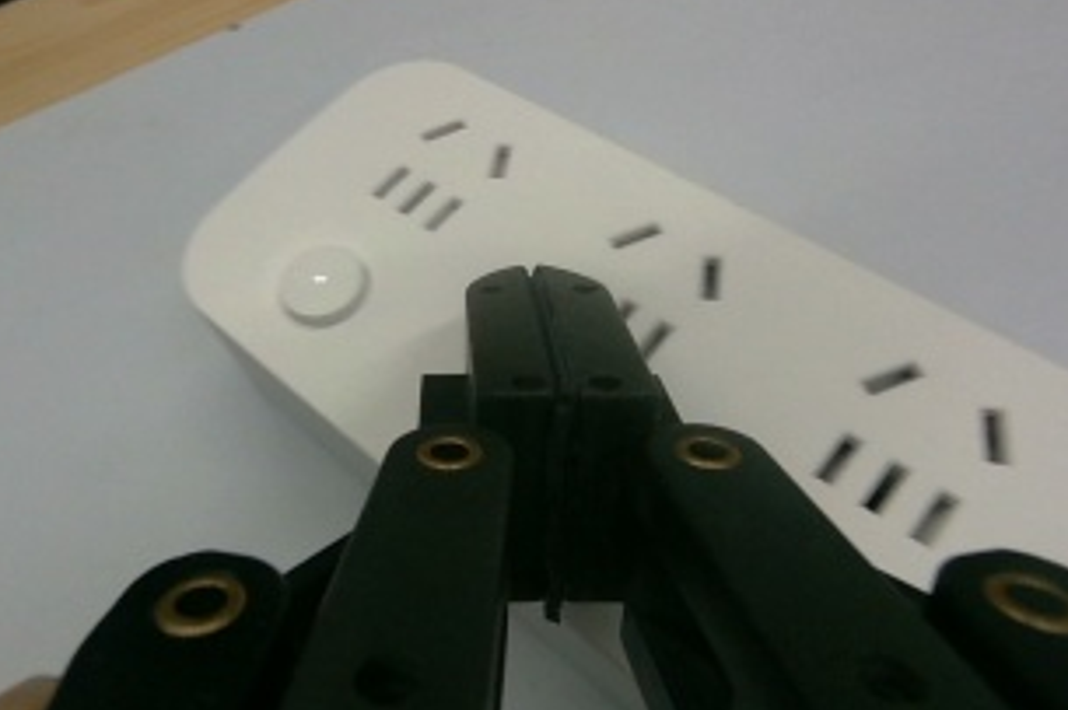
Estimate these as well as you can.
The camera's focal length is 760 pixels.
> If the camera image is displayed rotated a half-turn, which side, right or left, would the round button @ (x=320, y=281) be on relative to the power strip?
right
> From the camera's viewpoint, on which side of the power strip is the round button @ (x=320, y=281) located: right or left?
left
